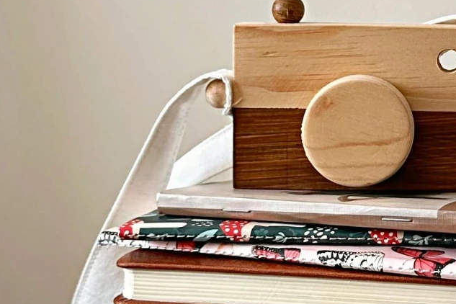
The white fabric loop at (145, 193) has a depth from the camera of 616 millimetres.
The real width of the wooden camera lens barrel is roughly 40 millimetres.
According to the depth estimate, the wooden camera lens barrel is 573 millimetres from the camera.
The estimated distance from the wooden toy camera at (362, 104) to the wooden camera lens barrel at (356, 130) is 10 millimetres.
